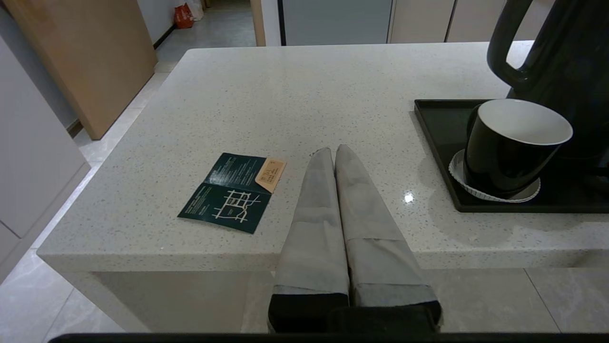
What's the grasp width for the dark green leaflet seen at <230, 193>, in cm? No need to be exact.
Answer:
~9cm
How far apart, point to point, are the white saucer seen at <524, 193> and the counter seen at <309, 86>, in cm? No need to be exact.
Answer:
~40cm
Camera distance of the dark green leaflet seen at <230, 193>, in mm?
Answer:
~391mm
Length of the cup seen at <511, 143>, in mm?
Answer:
~115mm
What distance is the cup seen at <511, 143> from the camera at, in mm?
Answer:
~307mm
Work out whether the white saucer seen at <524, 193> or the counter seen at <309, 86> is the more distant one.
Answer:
the counter
